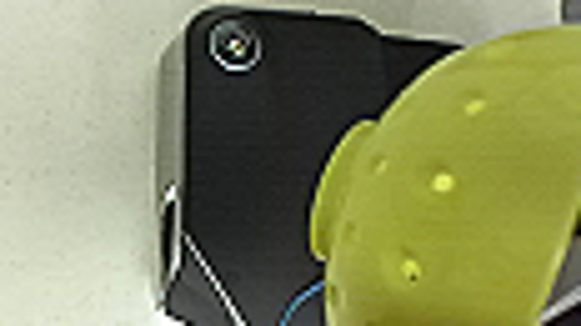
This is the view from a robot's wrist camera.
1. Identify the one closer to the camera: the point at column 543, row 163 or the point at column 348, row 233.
the point at column 543, row 163
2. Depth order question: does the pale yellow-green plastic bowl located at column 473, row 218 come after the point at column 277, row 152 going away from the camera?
nope
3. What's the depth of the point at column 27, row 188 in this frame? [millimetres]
694 mm
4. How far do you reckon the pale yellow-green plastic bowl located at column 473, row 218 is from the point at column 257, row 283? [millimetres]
334 mm
